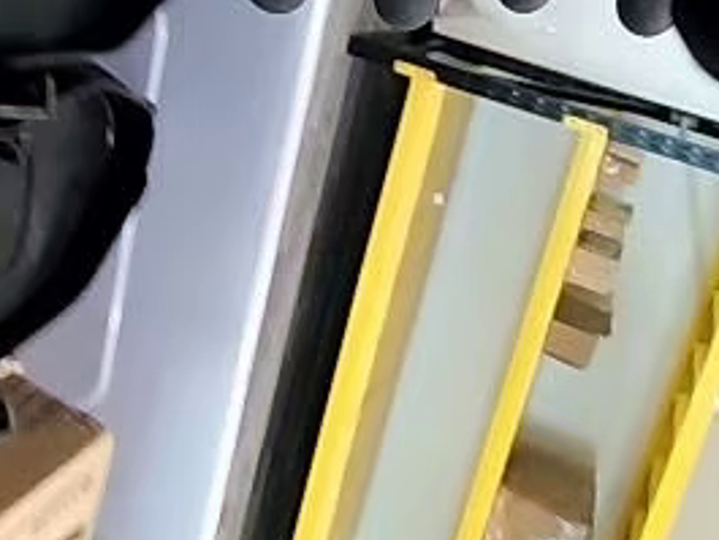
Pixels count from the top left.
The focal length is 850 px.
Does the camera see the spot at pixel <12, 17> at a greater distance than the spot at pixel <533, 525>?
Answer: no
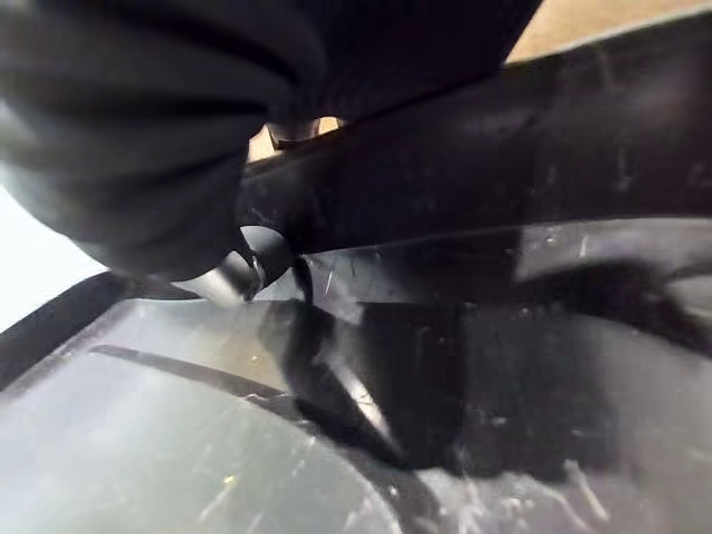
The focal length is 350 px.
Does the camera see the spot at pixel <180, 132> at a greater distance than the spot at pixel <651, 474>?
Answer: no
